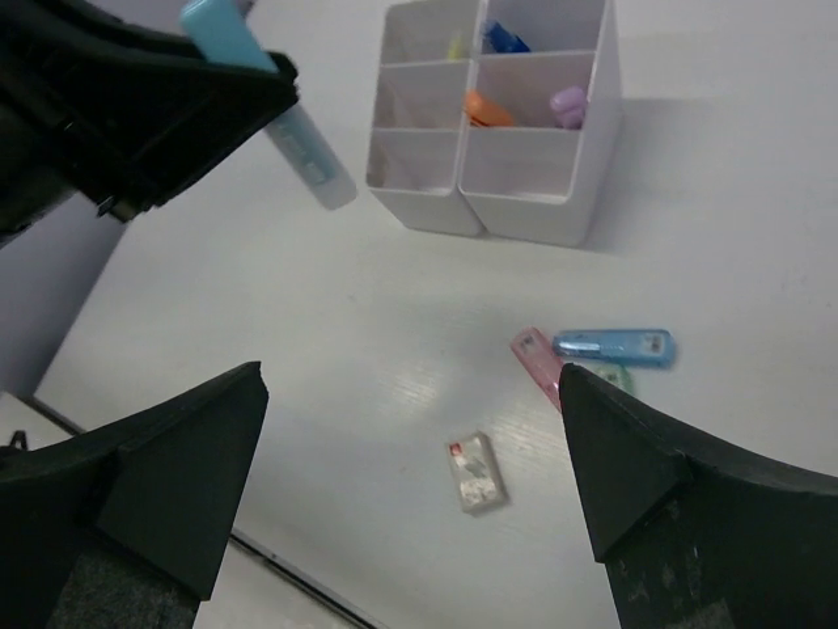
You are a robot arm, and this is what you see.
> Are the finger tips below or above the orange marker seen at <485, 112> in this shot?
below
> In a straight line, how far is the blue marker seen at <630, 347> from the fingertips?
27 cm
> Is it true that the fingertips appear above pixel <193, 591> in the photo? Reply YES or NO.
YES
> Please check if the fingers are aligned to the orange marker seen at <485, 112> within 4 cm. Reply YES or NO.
NO
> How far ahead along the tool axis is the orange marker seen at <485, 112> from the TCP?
29 cm
